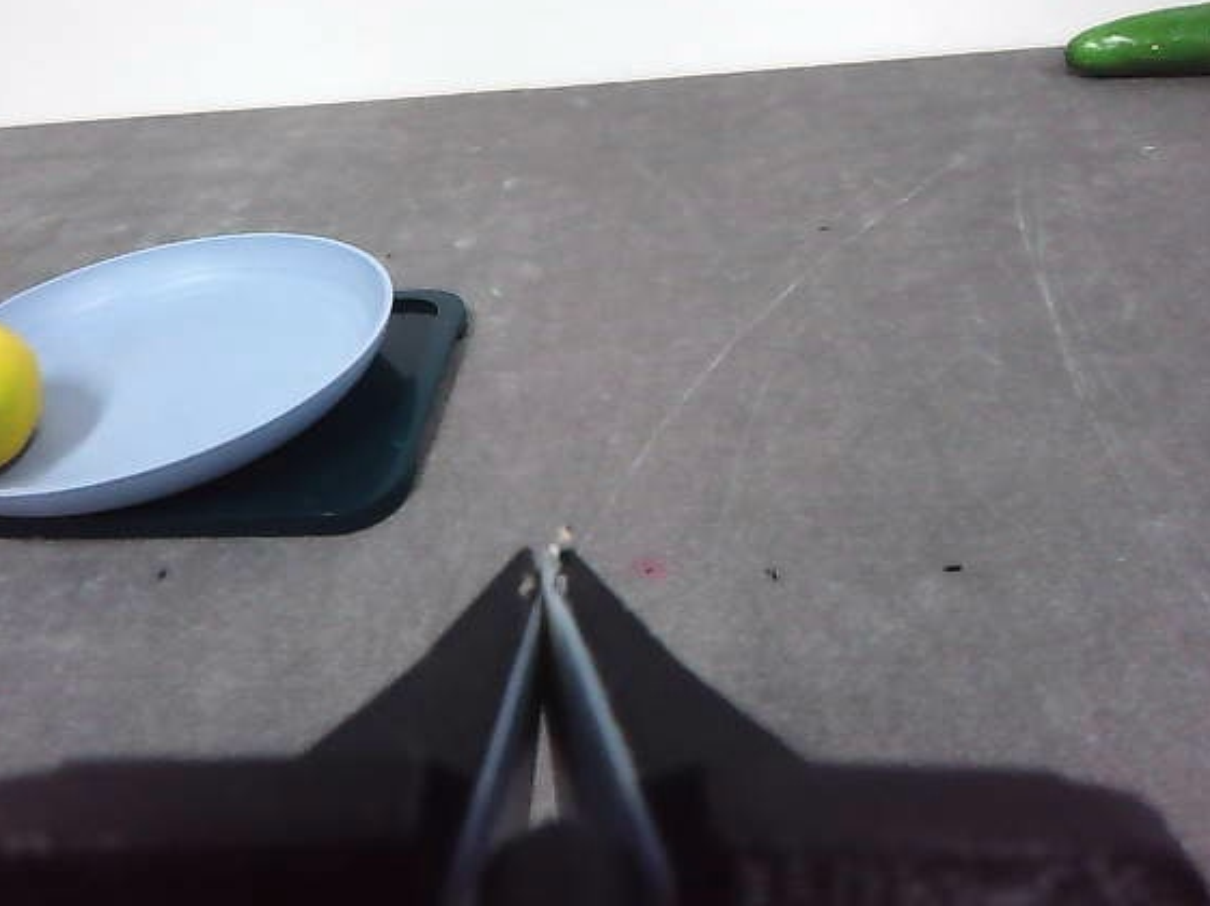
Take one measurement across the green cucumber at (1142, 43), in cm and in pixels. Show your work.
Physical size: about 4.0 cm
Edges: (1142, 14), (1142, 74)
Apparent size = 74 - 14 = 60 px
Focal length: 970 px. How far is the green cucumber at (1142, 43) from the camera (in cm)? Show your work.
Distance = focal length * physical size / apparent size = 970 * 4.0 / 60 = 64.7 cm
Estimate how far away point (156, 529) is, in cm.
34.0
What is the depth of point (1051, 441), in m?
0.336
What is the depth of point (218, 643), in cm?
29.5
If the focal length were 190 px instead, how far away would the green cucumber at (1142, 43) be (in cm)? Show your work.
Distance = focal length * physical size / apparent size = 190 * 4.0 / 60 = 12.7 cm
